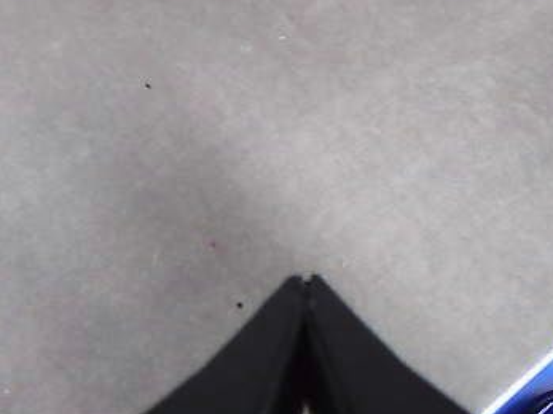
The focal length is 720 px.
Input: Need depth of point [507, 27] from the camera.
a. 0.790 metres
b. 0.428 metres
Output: b
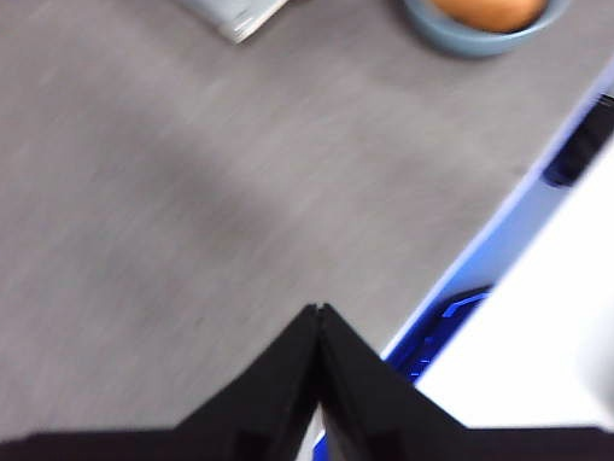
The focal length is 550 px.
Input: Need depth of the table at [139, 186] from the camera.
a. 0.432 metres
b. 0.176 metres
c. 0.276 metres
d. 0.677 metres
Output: a
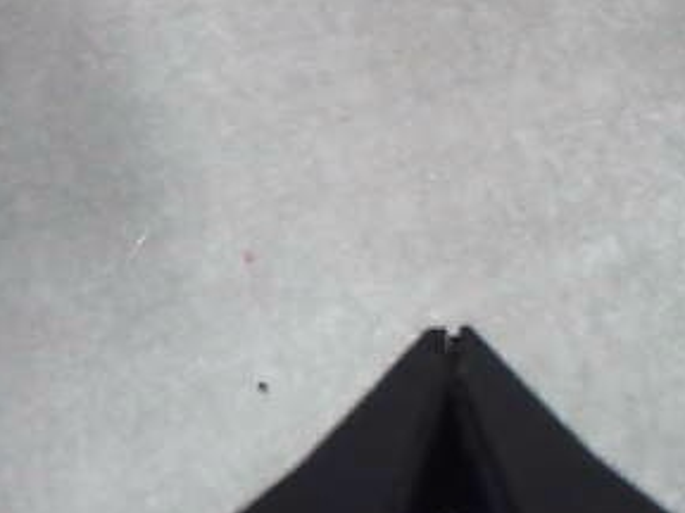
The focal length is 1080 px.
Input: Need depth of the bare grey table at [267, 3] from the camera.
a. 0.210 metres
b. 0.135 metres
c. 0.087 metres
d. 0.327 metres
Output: d
